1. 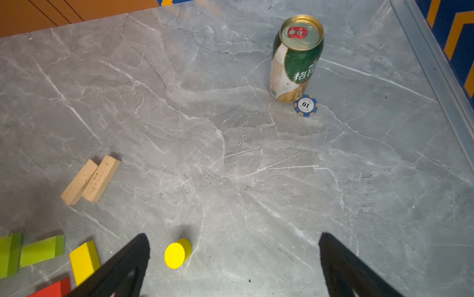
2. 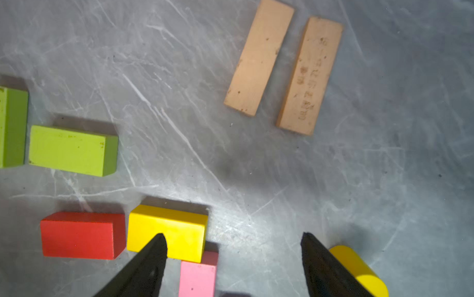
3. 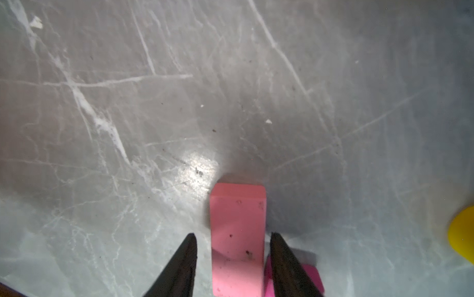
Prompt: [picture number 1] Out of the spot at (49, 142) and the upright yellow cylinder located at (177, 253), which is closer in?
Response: The upright yellow cylinder located at (177, 253) is nearer the lens.

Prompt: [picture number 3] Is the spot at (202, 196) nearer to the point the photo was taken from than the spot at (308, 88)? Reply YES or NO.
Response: NO

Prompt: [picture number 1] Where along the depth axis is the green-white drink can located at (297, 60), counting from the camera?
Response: Roughly 22.0 centimeters.

